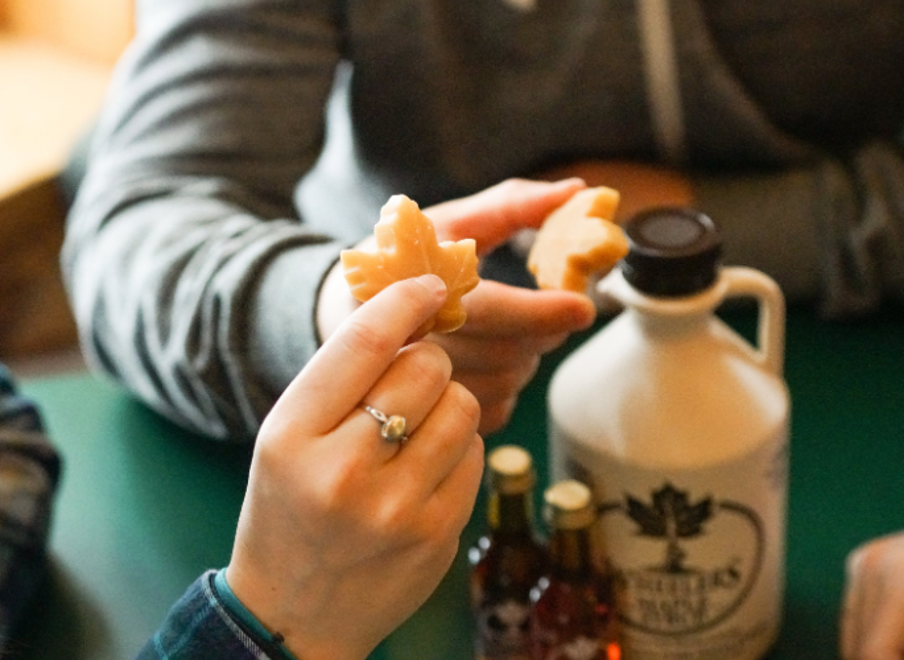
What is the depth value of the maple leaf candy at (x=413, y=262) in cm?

49 centimetres

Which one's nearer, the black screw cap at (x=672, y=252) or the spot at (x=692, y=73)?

the black screw cap at (x=672, y=252)

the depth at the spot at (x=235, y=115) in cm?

76 centimetres

